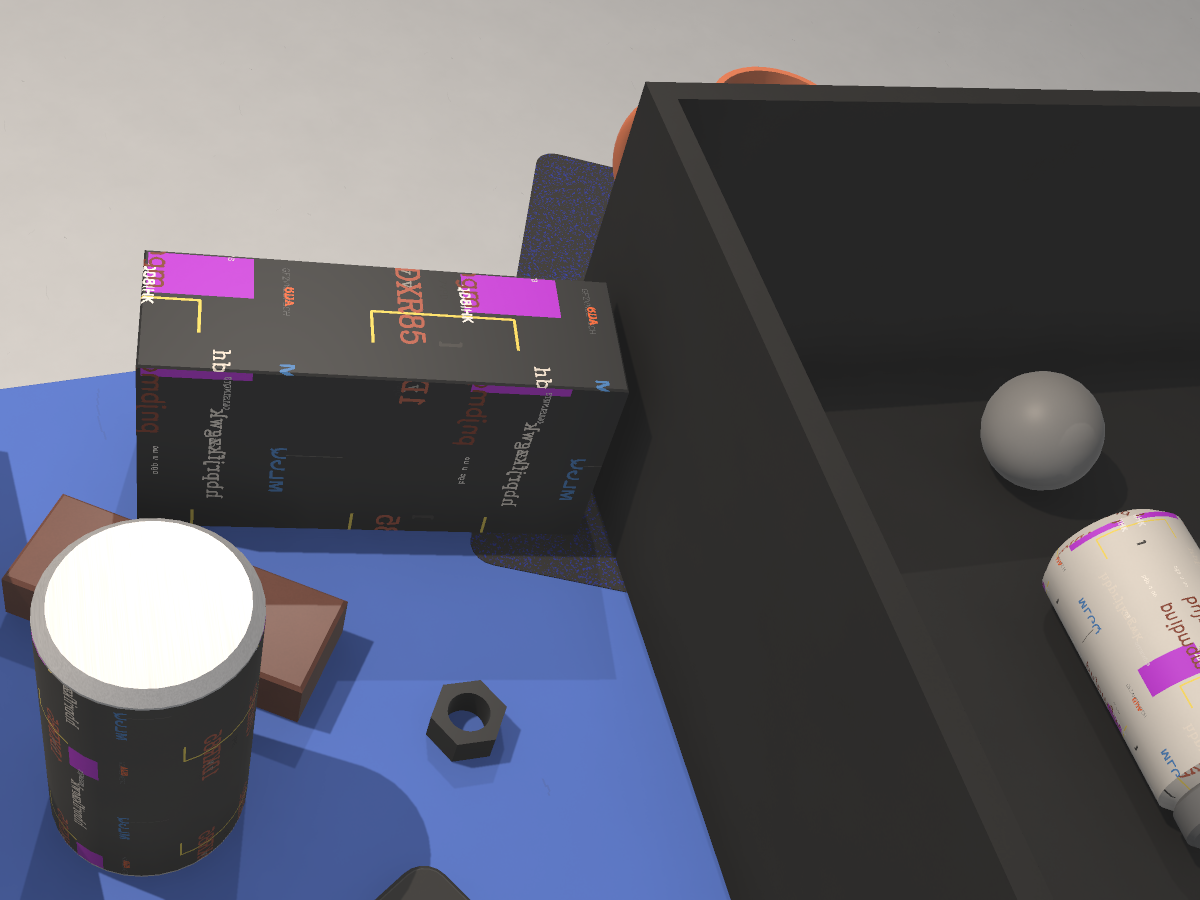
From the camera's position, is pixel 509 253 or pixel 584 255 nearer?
pixel 584 255

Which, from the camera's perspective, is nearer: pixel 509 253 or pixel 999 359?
pixel 999 359

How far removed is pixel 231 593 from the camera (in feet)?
1.419

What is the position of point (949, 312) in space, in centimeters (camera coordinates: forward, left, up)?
(71.7, -17.1, 6.7)

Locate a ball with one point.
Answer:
(1042,430)

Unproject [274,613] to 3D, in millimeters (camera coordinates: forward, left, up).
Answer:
(544, 121, -61)

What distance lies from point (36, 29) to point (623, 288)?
1.380 meters

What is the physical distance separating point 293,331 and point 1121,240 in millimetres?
408

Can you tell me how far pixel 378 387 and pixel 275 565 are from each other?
9.8 cm

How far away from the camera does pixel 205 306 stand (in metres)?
0.537

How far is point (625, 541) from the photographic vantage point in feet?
2.020

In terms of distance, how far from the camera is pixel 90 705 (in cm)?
40.9

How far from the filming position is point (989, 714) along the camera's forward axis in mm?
618

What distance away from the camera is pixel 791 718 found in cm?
48.4

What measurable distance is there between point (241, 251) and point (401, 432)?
107.7 cm

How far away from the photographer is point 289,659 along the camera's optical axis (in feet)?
1.751

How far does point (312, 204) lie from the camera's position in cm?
164.3

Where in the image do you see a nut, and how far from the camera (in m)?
(475,704), 0.560 m

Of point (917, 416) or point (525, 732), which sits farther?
point (917, 416)
